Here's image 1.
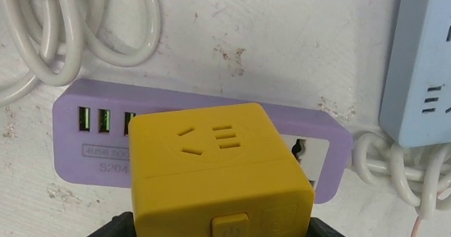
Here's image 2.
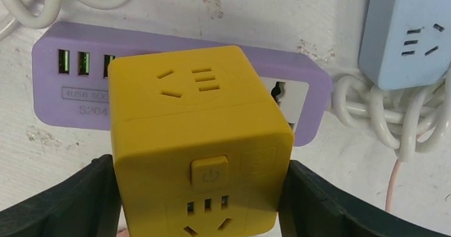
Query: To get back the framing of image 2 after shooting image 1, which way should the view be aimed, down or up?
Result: down
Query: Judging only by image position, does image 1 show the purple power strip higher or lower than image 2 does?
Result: lower
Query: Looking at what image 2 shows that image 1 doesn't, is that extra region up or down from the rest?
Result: down
